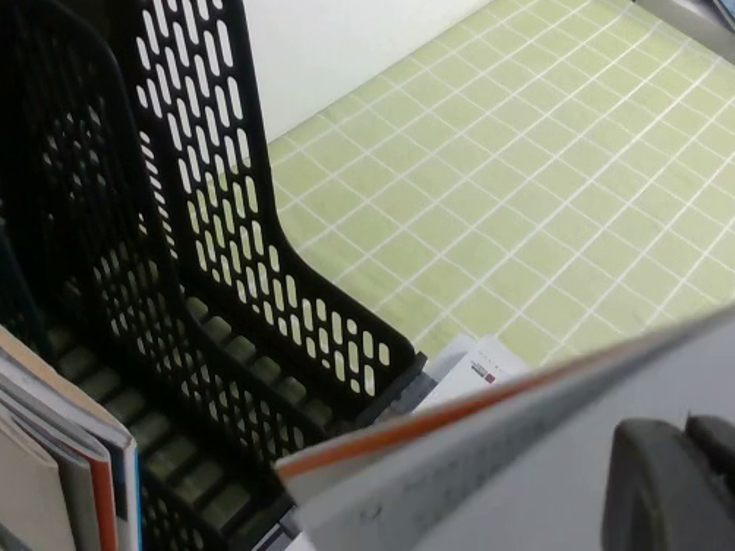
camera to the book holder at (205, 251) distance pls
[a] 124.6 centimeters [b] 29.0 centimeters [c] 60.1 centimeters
c
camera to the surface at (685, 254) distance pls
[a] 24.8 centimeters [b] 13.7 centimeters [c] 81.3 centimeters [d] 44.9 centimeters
c
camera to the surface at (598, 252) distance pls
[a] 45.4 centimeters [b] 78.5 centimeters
b
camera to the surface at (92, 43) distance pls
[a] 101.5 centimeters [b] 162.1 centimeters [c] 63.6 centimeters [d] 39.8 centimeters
d
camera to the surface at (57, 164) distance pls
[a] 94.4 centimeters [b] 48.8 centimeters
b
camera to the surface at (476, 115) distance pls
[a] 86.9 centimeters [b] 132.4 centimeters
a
